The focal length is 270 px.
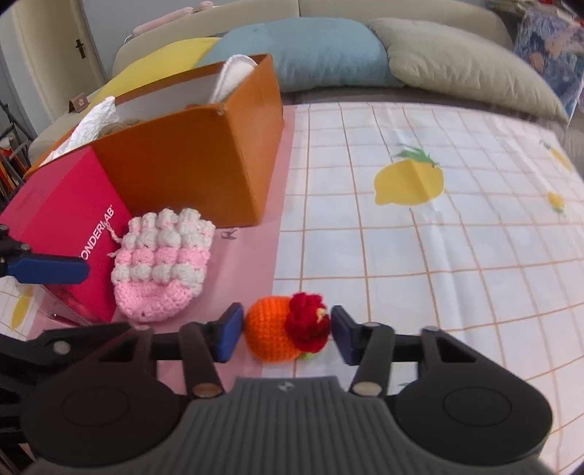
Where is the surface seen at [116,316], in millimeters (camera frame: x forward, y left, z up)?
(206, 154, -62)

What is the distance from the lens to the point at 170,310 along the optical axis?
18.4cm

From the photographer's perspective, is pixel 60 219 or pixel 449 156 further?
pixel 449 156

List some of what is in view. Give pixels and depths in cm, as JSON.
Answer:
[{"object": "orange crochet ball", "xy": [281, 334], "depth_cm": 12.9}, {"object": "orange box", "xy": [190, 172], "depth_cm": 20.2}, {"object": "red-lidded container", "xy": [62, 223], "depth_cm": 15.4}]

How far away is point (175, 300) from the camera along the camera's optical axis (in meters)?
0.185

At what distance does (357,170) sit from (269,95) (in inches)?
5.21

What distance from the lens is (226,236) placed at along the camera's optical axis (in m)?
0.246

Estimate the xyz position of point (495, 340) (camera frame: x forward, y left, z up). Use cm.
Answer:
(14.4, -14.7, -6.6)

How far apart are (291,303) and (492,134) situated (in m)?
0.412

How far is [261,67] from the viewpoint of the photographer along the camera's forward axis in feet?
0.805

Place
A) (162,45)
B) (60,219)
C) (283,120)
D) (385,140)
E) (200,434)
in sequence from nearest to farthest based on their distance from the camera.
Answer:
(200,434) < (60,219) < (385,140) < (283,120) < (162,45)

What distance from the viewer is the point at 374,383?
2.40 inches

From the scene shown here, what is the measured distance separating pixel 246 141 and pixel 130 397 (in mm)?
197

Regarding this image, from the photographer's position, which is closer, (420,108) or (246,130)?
(246,130)

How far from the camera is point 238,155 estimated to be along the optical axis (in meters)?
0.192

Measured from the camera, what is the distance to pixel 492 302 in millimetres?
162

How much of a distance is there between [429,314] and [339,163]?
0.634 ft

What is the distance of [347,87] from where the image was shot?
46.4 cm
